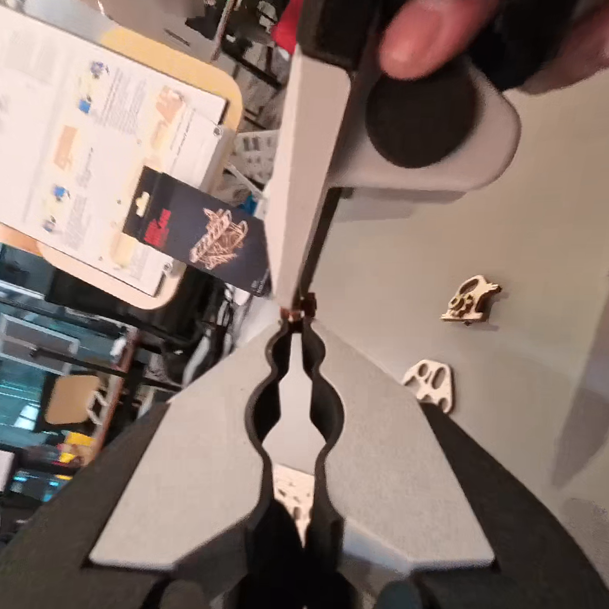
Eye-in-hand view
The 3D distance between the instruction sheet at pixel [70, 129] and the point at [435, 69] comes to 26.3 inches.
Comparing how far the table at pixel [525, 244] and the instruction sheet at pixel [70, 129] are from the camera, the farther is the instruction sheet.
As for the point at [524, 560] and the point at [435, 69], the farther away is the point at [435, 69].
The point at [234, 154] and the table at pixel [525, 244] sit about 96.8 inches from each other.
